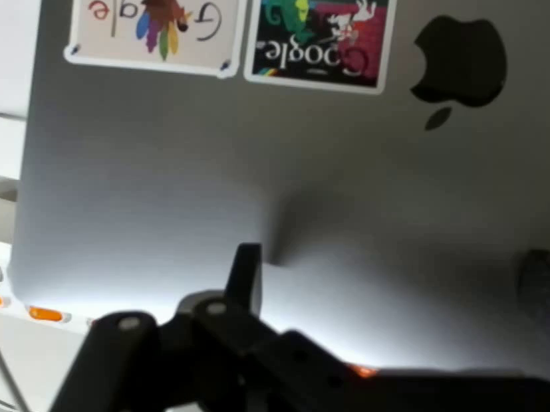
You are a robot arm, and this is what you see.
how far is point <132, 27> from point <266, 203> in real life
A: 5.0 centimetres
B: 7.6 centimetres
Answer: B: 7.6 centimetres
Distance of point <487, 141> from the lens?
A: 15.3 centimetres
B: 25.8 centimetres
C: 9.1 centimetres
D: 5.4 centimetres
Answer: A: 15.3 centimetres
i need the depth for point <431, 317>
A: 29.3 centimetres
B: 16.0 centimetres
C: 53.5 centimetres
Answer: B: 16.0 centimetres
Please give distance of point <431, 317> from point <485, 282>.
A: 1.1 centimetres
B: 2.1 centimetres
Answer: B: 2.1 centimetres
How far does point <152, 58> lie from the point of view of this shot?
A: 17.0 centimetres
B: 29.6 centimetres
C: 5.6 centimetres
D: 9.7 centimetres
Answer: A: 17.0 centimetres
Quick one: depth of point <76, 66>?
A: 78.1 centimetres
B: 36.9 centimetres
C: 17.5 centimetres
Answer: C: 17.5 centimetres
